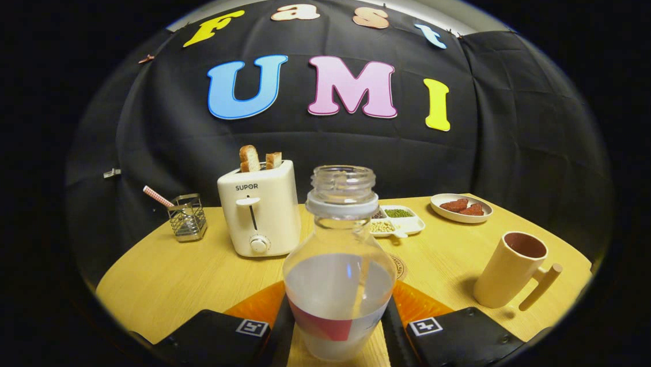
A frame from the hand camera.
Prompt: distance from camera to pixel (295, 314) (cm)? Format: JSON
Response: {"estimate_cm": 8.4}

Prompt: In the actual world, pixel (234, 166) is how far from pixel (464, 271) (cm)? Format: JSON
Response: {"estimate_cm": 69.7}

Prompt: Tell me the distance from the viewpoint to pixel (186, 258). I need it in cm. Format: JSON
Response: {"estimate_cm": 26.3}

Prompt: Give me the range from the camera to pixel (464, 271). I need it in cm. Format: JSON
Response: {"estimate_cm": 21.4}

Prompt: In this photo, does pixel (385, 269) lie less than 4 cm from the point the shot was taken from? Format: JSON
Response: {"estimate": false}

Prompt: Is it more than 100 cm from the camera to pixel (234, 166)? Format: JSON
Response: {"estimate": false}

